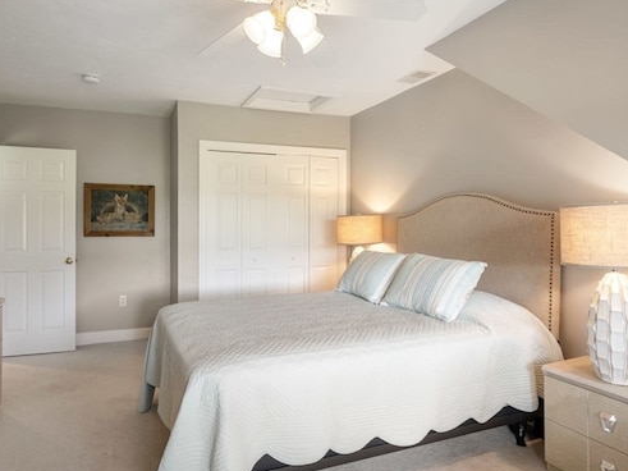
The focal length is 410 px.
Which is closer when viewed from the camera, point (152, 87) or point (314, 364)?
point (314, 364)

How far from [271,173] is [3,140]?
2650 millimetres

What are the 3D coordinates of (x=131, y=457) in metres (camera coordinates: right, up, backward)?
(-0.99, -1.20, -2.19)

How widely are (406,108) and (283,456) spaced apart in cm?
303

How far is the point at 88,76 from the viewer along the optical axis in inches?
122

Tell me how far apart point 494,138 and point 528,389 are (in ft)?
5.22

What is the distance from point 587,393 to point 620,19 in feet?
5.31

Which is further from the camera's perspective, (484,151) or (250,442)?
(484,151)

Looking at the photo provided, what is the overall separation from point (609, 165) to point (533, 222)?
0.48 meters

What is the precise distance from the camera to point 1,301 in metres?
2.53

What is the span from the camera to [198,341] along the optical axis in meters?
2.00

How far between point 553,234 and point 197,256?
2.89 metres

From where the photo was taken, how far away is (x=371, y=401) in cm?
195

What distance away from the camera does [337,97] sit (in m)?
3.89

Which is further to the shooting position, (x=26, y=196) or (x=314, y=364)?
(x=26, y=196)

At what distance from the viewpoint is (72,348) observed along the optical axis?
3.93 metres

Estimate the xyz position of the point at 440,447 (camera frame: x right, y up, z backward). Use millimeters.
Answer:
(707, -1197, -2433)

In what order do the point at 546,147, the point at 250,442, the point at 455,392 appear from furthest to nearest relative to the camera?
the point at 546,147 > the point at 455,392 > the point at 250,442

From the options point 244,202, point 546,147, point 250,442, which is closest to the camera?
point 250,442

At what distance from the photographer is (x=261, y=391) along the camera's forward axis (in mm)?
1715

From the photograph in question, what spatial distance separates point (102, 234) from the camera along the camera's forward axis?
421cm

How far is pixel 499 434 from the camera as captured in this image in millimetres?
2598

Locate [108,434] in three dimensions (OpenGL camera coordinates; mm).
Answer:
(-1238, -1192, -2411)
